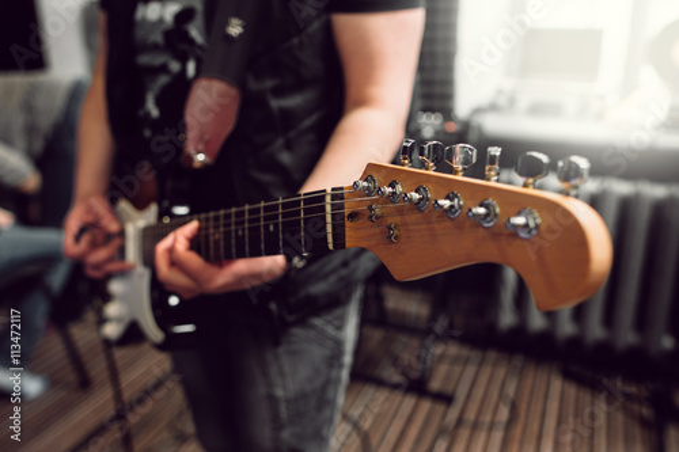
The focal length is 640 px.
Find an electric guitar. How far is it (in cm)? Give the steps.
Pixel: (387, 231)
Endpoints: (126, 255), (595, 215)
Apparent size = sqrt((595 - 126)**2 + (255 - 215)**2) = 471 px
Actual size ~ 60.0 cm
Depth = focal length * actual size / apparent size = 640 * 60.0 / 471 = 81.5 cm
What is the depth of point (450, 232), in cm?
79.7
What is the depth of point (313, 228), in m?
0.921
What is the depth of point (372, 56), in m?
1.019
